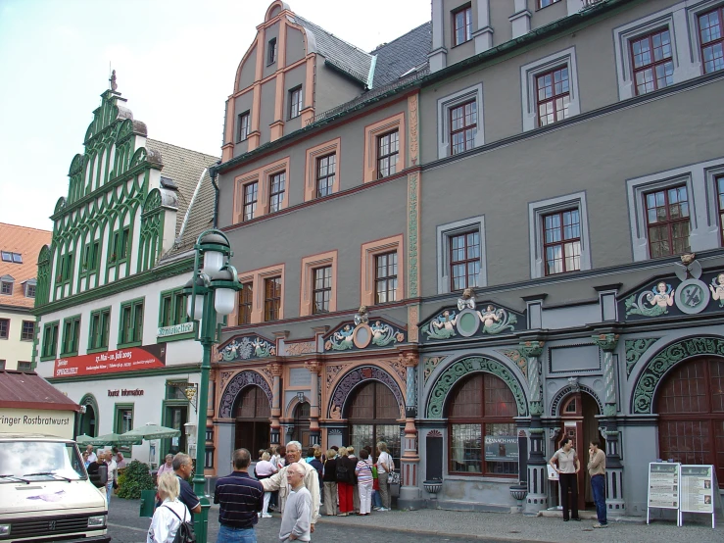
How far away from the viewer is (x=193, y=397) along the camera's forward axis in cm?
2730

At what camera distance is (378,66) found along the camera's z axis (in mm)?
29219

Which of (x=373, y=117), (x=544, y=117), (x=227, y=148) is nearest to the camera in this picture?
(x=544, y=117)

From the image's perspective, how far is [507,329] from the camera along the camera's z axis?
18.5 metres

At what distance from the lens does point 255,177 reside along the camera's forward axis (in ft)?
90.2

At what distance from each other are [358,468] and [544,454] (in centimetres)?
443

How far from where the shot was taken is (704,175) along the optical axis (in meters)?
15.9

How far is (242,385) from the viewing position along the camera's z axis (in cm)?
2562

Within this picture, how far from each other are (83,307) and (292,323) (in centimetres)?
1711

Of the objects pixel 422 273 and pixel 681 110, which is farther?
pixel 422 273

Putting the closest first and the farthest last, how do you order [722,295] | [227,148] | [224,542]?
[224,542]
[722,295]
[227,148]

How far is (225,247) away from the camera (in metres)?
12.3

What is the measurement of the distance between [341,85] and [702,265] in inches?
602

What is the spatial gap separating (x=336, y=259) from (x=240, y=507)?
1570 cm

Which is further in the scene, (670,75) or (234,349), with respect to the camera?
(234,349)

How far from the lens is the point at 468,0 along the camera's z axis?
21.4 metres

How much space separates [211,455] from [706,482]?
16.8 meters

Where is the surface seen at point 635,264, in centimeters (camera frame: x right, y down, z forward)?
(596, -16, 1645)

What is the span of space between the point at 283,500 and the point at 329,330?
29.5ft

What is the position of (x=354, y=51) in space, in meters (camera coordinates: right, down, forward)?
(-0.31, -8.59, 29.50)

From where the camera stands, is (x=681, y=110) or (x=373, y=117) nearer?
(x=681, y=110)

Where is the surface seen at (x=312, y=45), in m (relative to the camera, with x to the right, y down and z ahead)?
(-1.76, -7.93, 26.53)

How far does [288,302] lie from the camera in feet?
81.7
